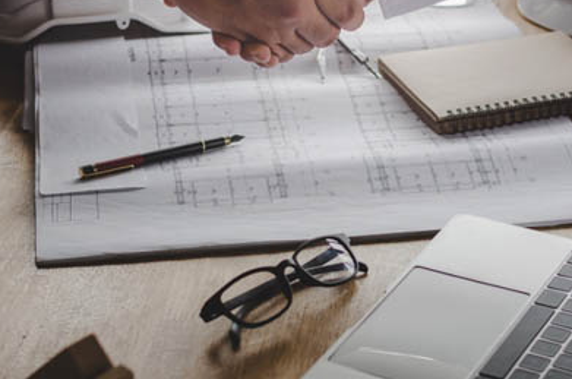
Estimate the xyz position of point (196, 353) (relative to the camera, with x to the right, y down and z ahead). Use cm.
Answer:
(-7, 12, 79)

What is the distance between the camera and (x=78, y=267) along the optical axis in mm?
886

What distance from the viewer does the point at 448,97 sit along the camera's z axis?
3.61 feet

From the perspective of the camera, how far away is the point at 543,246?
876 mm

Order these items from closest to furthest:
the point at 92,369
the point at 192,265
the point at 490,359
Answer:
1. the point at 92,369
2. the point at 490,359
3. the point at 192,265

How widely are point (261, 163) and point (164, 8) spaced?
34cm

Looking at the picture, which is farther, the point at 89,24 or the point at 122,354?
the point at 89,24

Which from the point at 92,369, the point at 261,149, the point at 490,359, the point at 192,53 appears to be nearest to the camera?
the point at 92,369

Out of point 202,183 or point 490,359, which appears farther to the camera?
point 202,183

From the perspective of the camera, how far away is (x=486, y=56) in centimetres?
119

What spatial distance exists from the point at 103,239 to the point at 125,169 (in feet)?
0.39

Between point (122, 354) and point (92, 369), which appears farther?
point (122, 354)

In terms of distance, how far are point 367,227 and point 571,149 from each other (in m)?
0.25

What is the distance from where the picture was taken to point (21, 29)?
49.3 inches

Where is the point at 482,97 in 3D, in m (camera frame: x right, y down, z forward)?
(0.20, -0.10, 1.10)

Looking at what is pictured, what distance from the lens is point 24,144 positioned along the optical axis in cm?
108

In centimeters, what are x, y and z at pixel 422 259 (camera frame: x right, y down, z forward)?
(11, 6, 87)

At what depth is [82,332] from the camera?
806mm

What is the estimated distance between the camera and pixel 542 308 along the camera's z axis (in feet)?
2.62

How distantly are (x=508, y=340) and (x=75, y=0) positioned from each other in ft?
2.38

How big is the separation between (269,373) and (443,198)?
288mm

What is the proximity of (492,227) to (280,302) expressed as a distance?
0.20m

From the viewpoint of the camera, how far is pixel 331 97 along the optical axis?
1.16 m
